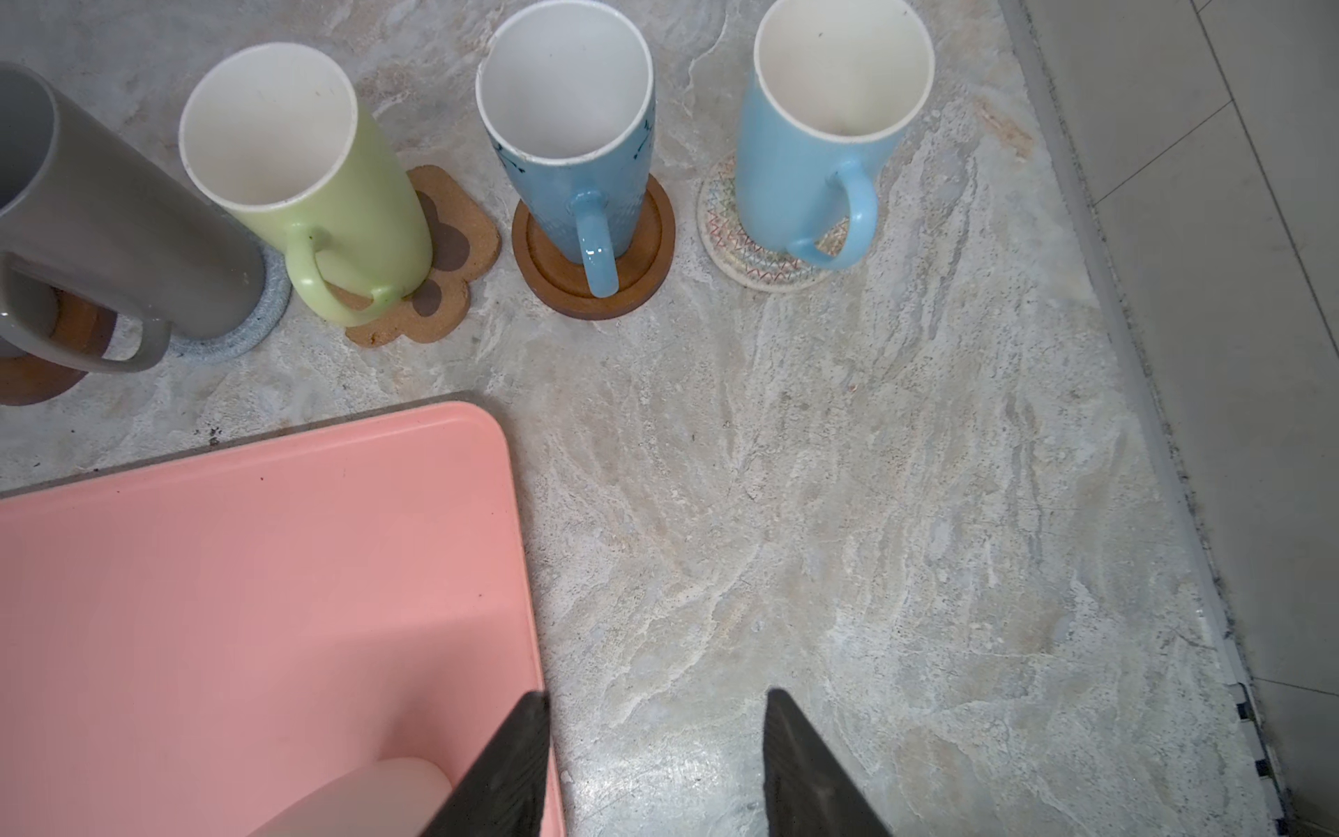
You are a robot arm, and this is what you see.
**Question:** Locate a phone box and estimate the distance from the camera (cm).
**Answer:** No phone box in view

**Question:** Does the green cup measure less than 3.3 cm from side to side?
**Answer:** Nope

**Question:** Point to a patterned blue cup, then give the depth in cm.
**Answer:** (573,183), 21.7 cm

**Question:** Give a pixel on the paw coaster, and its distance along the optical axis in cm.
**Answer:** (448,252), 31.8 cm

